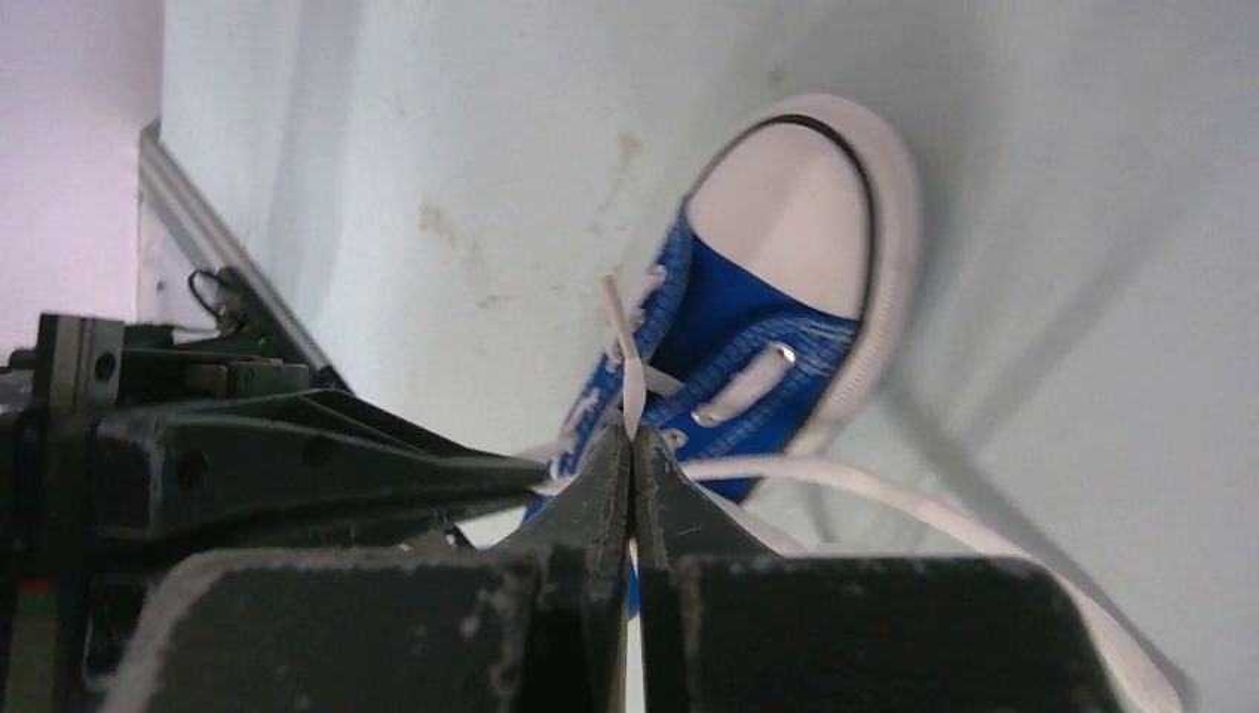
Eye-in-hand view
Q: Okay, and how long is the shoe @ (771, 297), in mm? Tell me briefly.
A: 128mm end to end.
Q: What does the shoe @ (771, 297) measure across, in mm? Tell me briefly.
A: Approximately 82mm.
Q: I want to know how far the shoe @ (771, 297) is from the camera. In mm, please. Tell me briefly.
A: Roughly 203mm.
